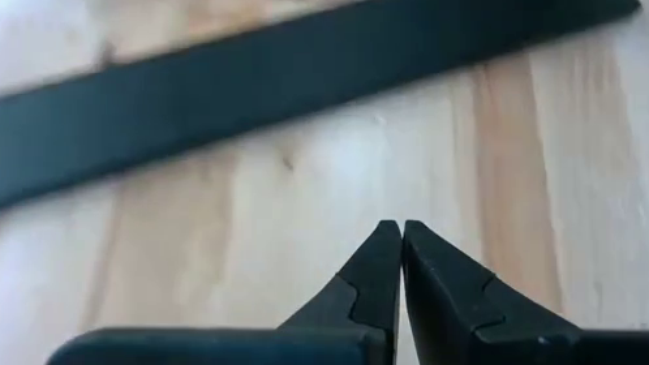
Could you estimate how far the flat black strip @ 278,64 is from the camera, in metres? About 0.202 metres.
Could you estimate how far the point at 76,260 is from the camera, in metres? About 0.178 metres.
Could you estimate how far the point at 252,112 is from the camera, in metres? About 0.194 metres.
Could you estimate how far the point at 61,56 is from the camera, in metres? About 0.212 metres.
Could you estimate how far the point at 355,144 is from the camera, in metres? About 0.188 metres.
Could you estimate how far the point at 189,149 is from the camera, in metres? About 0.191 metres.
